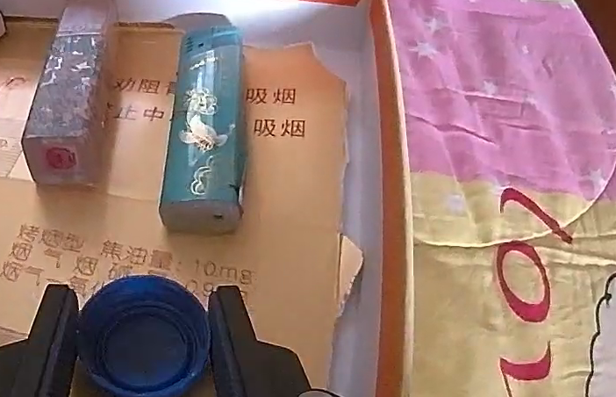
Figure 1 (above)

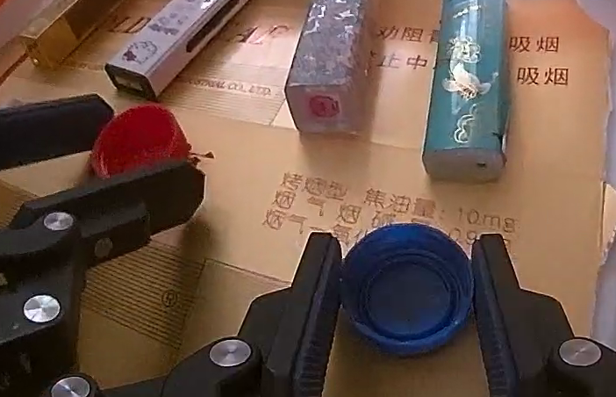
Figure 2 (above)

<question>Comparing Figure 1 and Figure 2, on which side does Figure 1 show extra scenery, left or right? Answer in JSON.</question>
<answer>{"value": "right"}</answer>
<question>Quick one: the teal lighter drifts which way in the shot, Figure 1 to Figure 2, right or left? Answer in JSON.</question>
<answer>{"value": "right"}</answer>
